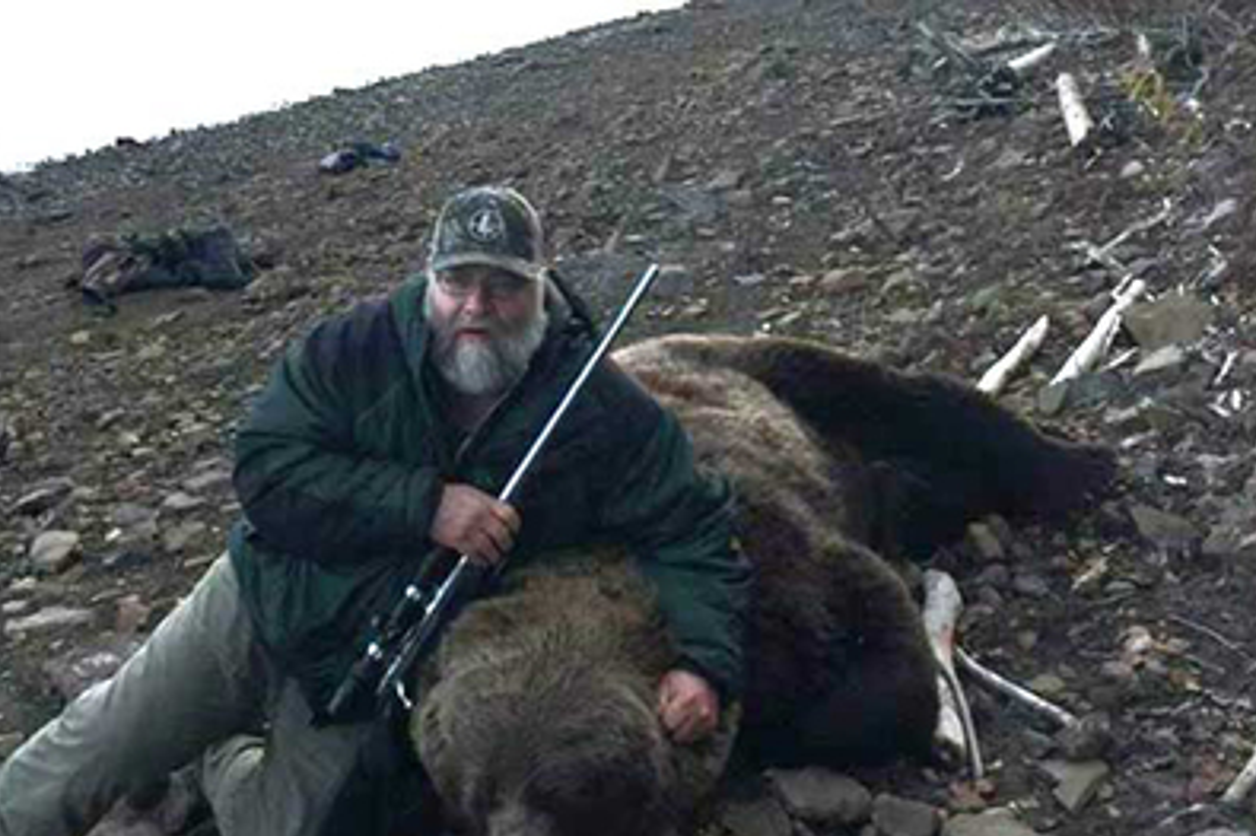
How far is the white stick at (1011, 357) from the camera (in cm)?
596.3
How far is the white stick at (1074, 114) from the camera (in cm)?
828.9
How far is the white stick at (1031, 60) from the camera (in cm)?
971.9
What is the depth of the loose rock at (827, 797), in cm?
381.6
